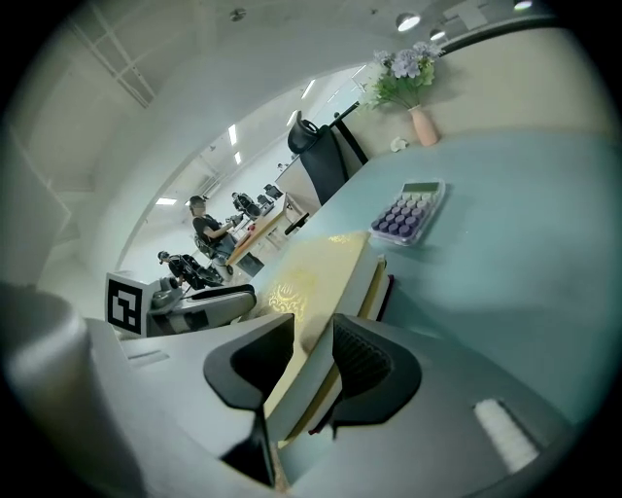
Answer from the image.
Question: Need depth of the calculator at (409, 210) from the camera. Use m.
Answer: 0.206 metres

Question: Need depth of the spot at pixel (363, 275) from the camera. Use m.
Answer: 0.127 metres

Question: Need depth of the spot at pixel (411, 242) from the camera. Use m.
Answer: 0.185 metres

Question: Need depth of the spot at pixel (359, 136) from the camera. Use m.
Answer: 0.595 metres

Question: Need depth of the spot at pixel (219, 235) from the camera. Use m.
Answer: 1.626 metres

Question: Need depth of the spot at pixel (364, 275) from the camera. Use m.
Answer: 0.128 metres

